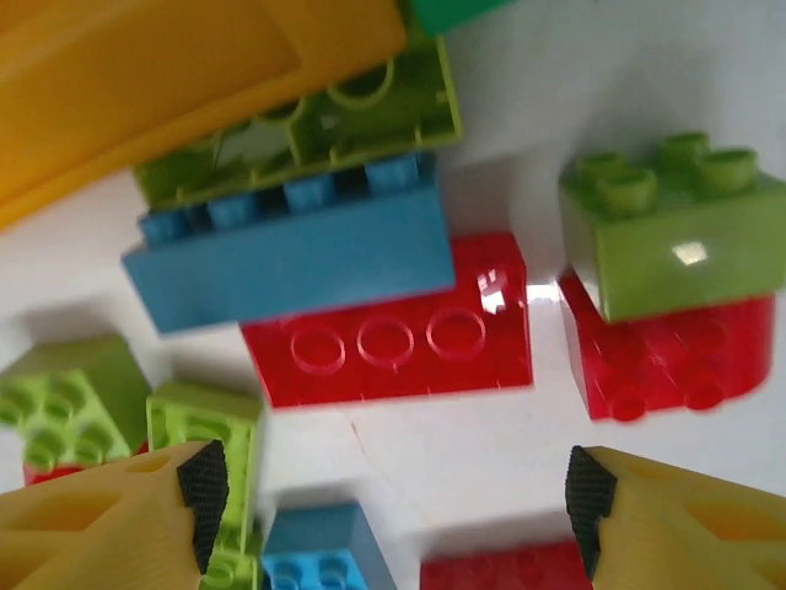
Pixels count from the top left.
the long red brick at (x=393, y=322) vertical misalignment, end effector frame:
1.8 cm up
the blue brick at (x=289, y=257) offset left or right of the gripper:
2.1 cm left
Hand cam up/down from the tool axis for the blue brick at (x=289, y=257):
up
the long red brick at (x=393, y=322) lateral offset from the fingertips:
0.1 cm left
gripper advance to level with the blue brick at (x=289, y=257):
1.5 cm
